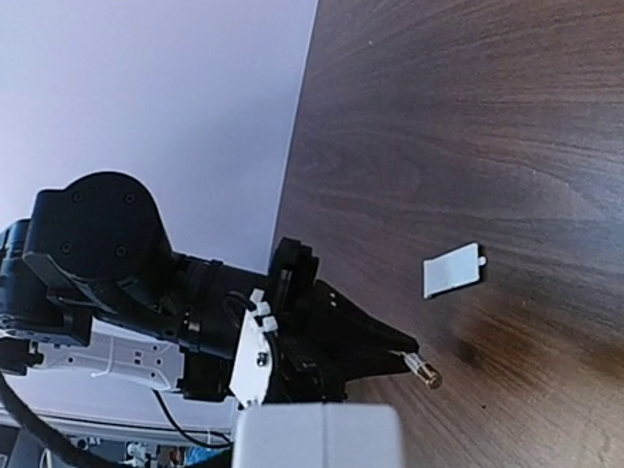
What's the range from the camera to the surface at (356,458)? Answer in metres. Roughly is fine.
0.07 metres
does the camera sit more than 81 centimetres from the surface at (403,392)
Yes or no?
No
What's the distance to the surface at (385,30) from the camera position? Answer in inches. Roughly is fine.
18 inches
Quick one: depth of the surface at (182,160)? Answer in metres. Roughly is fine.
0.79 metres
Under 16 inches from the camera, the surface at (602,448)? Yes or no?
Yes
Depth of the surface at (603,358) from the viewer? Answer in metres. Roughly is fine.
0.18 metres
